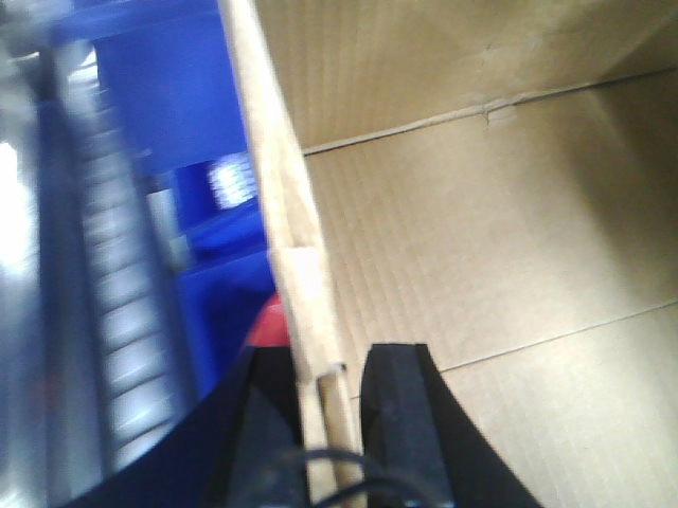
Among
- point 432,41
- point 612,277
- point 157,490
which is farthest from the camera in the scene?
point 612,277

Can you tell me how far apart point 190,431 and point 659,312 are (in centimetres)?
31.5

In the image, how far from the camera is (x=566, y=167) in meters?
0.339

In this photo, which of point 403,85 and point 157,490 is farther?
point 403,85

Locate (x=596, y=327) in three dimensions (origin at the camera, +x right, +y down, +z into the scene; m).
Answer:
(0.155, 0.056, 0.304)

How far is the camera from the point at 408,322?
29.6 centimetres

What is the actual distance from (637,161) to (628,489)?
0.198 metres

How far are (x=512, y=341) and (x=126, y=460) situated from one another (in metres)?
0.259

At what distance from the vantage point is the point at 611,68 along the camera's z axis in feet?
1.129

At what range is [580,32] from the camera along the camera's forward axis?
294 mm

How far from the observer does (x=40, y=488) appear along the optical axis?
32.2 cm

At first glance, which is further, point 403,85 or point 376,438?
point 403,85

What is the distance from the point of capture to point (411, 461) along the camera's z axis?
0.074 meters

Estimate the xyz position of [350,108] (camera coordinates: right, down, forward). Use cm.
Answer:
(1.3, -7.0, 30.1)

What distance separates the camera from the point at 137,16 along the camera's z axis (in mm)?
400

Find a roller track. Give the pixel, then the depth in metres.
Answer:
(117,296), 0.415 metres

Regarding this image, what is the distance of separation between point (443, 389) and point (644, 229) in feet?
0.961

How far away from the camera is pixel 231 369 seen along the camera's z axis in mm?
98
